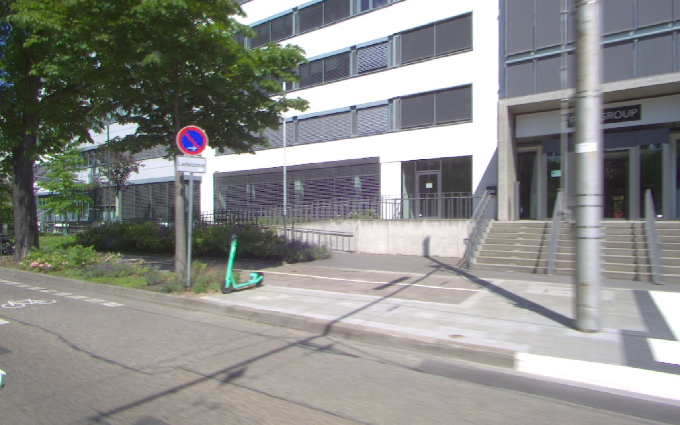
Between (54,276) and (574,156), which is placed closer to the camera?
(54,276)

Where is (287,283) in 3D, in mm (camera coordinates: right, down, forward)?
(-1235, 1619, 9315)

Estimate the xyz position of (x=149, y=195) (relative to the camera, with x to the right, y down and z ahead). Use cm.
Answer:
(-1370, -118, 2904)

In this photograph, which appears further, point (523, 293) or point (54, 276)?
point (54, 276)

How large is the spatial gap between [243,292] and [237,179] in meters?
18.7

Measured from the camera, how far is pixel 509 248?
1108 cm

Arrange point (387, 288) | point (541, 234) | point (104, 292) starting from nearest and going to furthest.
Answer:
point (541, 234) → point (387, 288) → point (104, 292)

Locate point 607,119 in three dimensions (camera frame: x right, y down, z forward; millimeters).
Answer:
(9235, -3096, 13288)

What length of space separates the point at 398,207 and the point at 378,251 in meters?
5.85

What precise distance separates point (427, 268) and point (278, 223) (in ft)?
29.4

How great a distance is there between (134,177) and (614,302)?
30.9m

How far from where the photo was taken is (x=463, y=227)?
467 inches

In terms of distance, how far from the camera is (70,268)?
38.6 ft

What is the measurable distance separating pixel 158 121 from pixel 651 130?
15692mm

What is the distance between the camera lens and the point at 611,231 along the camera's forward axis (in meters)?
10.4

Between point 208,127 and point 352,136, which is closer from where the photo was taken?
point 208,127

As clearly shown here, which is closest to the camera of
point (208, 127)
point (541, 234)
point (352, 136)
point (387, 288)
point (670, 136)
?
point (541, 234)

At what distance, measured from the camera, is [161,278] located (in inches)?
347

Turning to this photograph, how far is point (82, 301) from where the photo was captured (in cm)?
781

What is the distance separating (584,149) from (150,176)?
26784 millimetres

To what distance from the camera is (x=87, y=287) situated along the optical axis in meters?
9.85

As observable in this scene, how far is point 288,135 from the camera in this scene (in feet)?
78.0

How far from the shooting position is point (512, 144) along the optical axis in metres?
15.9
